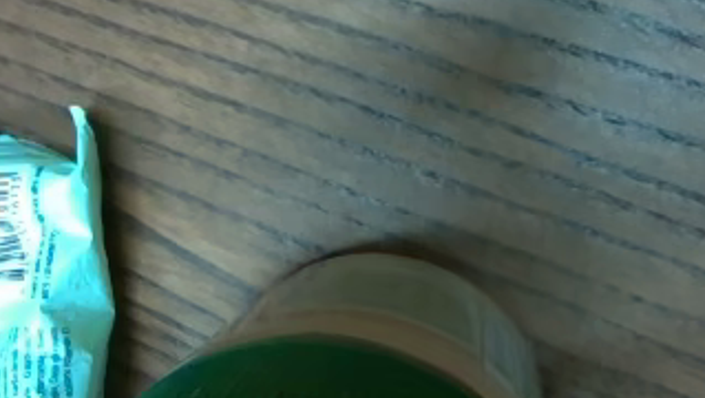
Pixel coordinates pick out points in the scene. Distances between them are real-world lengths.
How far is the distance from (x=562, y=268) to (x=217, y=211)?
73 millimetres

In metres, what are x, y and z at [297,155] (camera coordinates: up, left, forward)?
(0.009, 0.011, 0.151)

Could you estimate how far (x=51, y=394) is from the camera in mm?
141

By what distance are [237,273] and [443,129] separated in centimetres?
5.4

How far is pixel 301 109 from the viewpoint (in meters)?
0.149

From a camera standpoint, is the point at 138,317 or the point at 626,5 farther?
the point at 138,317

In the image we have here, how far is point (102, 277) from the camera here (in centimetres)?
14.8

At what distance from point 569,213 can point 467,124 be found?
0.088 feet

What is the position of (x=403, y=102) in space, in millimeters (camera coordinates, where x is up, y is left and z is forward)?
(19, -10, 145)

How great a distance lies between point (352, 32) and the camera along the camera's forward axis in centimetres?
14.6

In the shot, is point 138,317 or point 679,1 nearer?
point 679,1

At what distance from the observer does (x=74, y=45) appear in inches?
6.19

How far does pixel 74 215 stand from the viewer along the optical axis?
0.142 metres

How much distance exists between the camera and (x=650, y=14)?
0.442 ft

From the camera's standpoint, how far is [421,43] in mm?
143

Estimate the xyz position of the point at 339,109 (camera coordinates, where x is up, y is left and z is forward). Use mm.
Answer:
(18, 3, 148)

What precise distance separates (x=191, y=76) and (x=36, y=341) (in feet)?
0.202

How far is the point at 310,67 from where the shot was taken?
5.83 inches

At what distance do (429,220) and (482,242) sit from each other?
0.012 m

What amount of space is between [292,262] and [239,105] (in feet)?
0.114
